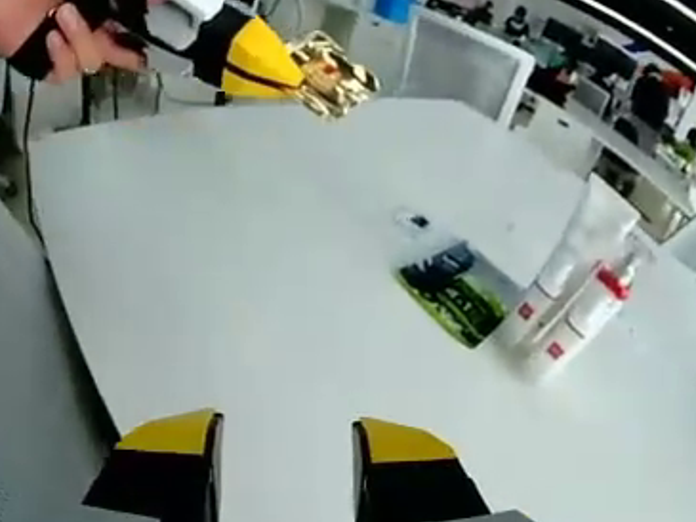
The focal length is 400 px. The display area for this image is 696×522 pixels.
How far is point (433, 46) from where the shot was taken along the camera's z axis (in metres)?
1.178

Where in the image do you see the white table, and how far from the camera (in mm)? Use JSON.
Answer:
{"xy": [218, 252], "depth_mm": 364}

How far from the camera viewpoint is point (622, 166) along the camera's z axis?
3.053 metres

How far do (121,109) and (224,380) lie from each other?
205.1 centimetres

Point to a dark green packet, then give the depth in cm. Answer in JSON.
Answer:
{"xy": [450, 292], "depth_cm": 41.8}

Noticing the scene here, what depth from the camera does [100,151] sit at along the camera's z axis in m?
0.421

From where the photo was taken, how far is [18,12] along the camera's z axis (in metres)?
0.137

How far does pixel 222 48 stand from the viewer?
0.195 meters

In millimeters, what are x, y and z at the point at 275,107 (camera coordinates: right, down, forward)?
(-122, -270, 666)

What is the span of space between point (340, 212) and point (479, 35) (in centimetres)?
95.6

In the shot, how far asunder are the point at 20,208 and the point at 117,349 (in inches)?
57.27

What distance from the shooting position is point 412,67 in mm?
1274

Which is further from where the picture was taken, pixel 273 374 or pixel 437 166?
pixel 437 166

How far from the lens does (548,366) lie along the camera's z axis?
33.5cm

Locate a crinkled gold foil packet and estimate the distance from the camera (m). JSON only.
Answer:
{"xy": [336, 75], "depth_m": 0.225}

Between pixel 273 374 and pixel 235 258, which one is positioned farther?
pixel 235 258

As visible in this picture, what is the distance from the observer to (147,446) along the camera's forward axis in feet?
0.271

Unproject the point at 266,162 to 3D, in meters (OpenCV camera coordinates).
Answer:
(-0.106, -0.129, 0.513)

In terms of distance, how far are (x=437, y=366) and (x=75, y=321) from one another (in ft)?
0.993

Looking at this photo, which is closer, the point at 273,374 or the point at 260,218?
the point at 273,374
